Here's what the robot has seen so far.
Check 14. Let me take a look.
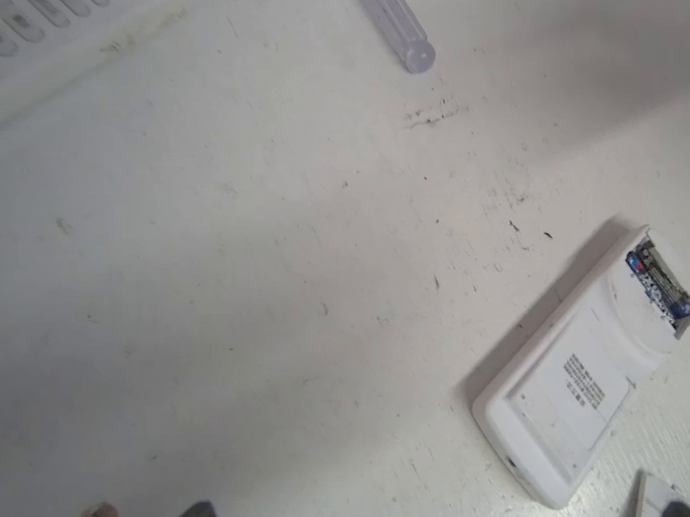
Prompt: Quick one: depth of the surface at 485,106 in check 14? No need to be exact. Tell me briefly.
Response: Approximately 24 centimetres.

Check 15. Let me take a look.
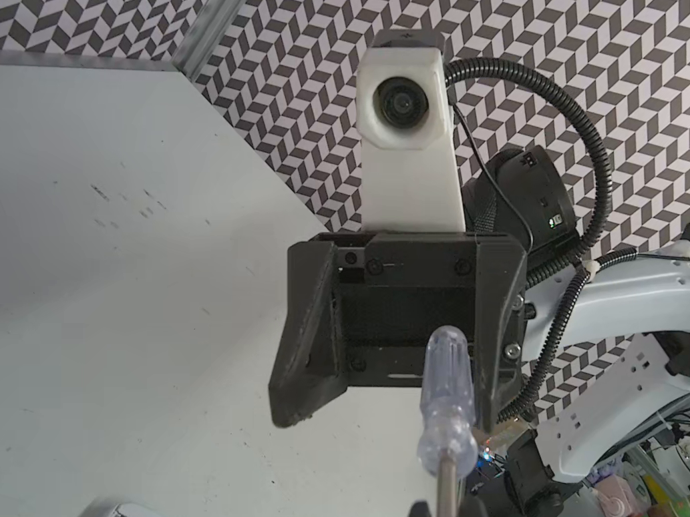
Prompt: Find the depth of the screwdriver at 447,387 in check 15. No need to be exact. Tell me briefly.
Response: About 12 centimetres from the camera.

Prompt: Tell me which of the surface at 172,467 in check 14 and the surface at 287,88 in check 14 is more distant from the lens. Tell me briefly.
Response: The surface at 287,88 in check 14, by depth.

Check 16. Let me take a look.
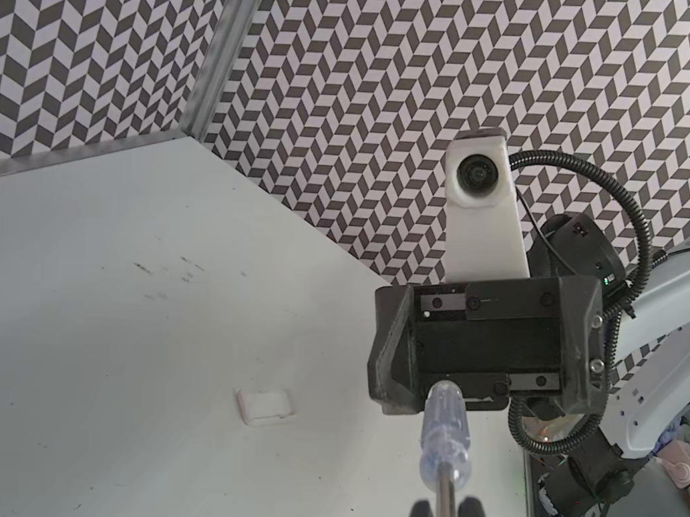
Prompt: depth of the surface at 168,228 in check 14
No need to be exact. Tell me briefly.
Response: Maybe 19 centimetres.

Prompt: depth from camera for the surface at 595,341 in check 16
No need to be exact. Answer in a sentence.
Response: The surface at 595,341 in check 16 sits about 19 centimetres away.

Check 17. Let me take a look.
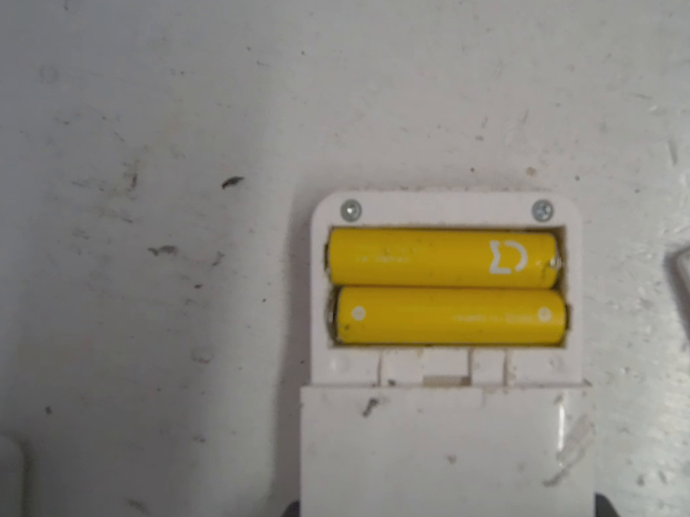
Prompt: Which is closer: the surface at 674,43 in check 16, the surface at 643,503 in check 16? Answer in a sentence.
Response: Pretty sure it's the surface at 674,43 in check 16.

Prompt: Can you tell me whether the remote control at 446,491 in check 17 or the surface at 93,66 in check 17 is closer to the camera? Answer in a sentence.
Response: It's the remote control at 446,491 in check 17.

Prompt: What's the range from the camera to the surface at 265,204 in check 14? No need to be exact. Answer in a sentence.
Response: It's 20 centimetres away.

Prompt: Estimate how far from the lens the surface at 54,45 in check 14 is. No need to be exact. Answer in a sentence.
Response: That's 19 centimetres.

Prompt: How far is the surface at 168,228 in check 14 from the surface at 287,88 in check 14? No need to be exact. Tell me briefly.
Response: About 8 centimetres, straight-line.

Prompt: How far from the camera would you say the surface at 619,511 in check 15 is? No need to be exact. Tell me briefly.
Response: 77 centimetres or so.

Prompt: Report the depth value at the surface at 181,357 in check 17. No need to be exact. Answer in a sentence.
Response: Its depth is about 11 centimetres.

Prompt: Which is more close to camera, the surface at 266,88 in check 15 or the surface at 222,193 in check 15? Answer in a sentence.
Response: The surface at 222,193 in check 15 is in front.

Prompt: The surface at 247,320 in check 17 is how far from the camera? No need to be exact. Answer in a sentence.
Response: The depth is 10 centimetres.

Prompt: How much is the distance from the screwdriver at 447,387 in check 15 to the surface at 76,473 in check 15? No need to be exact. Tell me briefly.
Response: Close to 33 centimetres.

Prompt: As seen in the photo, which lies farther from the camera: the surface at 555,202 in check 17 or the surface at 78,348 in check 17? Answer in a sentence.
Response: The farther one is the surface at 78,348 in check 17.

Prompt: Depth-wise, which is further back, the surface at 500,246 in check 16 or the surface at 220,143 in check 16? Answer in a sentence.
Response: The surface at 220,143 in check 16 is more distant.

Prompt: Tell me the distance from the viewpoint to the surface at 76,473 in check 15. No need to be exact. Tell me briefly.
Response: 35 centimetres from the camera.

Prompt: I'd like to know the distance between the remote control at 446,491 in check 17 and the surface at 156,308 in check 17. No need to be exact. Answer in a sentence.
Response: My estimate is 7 centimetres.

